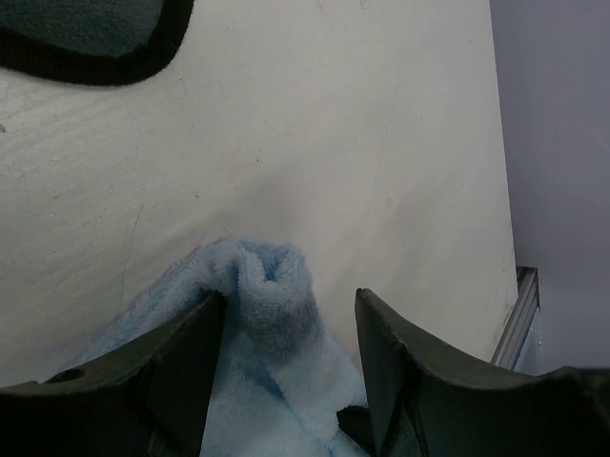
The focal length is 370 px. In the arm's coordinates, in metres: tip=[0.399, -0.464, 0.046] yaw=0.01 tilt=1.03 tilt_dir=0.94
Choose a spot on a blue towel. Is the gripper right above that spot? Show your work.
Blue towel: at (284, 380)
Spot straight below the gripper: (290, 292)
Offset right in the picture ≈ 0.007 m
Offset up in the picture ≈ -0.042 m
Picture right, in the arm's axes = (cos(yaw), sin(yaw)) = (cos(0.01), sin(0.01)) = (1.000, 0.010)
Picture up, in the arm's axes = (-sin(yaw), cos(yaw)) = (-0.010, 1.000)
Move = offset right * picture right + offset up * picture up = 0.007 * (1.000, 0.010) + (-0.042) * (-0.010, 1.000) = (0.007, -0.042) m
Target = tip + move = (0.399, -0.464) + (0.007, -0.042) = (0.406, -0.506) m
Length of the move = sqrt(0.007^2 + (-0.042)^2) = 0.043 m
Lined up (within 0.02 m)? 0.043 >= 0.02, so no
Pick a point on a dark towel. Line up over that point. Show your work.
Dark towel: at (81, 42)
Spot straight below the gripper: (290, 292)
Offset right in the picture ≈ -0.063 m
Offset up in the picture ≈ 0.086 m
Picture right, in the arm's axes = (cos(yaw), sin(yaw)) = (cos(0.01), sin(0.01)) = (1.000, 0.010)
Picture up, in the arm's axes = (-sin(yaw), cos(yaw)) = (-0.010, 1.000)
Move = offset right * picture right + offset up * picture up = -0.063 * (1.000, 0.010) + 0.086 * (-0.010, 1.000) = (-0.064, 0.085) m
Target = tip + move = (0.399, -0.464) + (-0.064, 0.085) = (0.335, -0.379) m
Length of the move = sqrt((-0.064)^2 + 0.085^2) = 0.106 m
Lined up to begin with (within 0.02 m)? 0.106 >= 0.02, so no
